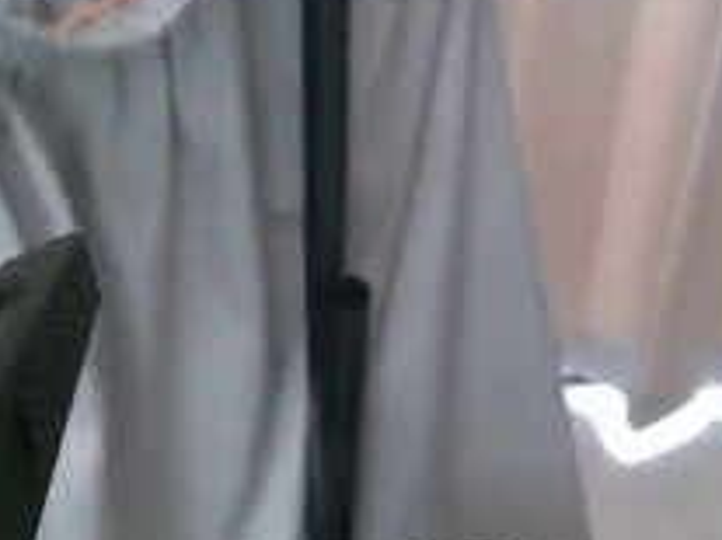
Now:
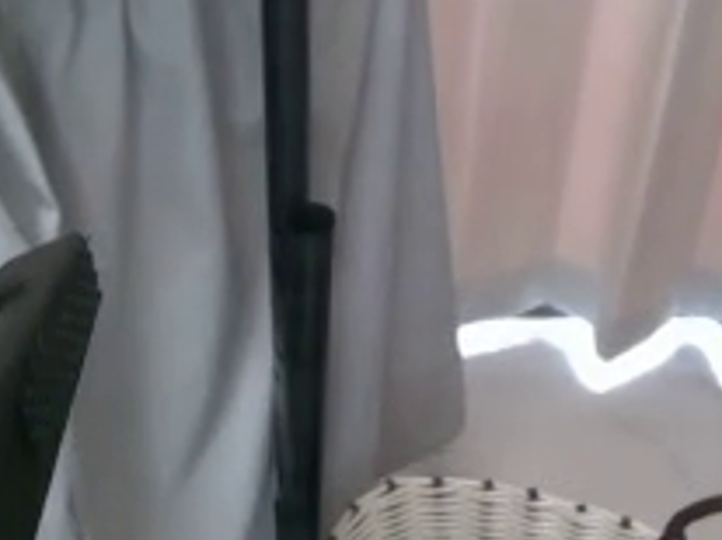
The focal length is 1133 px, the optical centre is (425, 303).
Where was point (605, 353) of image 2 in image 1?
[635, 424]
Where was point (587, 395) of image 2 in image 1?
[619, 468]
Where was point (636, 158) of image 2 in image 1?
[668, 230]
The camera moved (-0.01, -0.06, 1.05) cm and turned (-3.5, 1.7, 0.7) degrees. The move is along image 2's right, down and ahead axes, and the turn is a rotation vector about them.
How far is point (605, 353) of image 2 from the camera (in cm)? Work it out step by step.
In image 1: (635, 424)
Lens distortion: small
With the camera's turn undone = (635, 424) rotated by (3.5, -1.7, -0.7) degrees = (601, 352)
Disparity in x = 601 - 605 = -4 px, too small to triangulate
Depth ≈ 161.3 cm
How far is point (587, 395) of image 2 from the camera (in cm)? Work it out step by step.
In image 1: (619, 468)
Lens distortion: small
With the camera's turn undone = (619, 468) rotated by (3.5, -1.7, -0.7) degrees = (585, 395)
Disparity in x = 585 - 587 = -2 px, too small to triangulate
Depth ≈ 158.3 cm
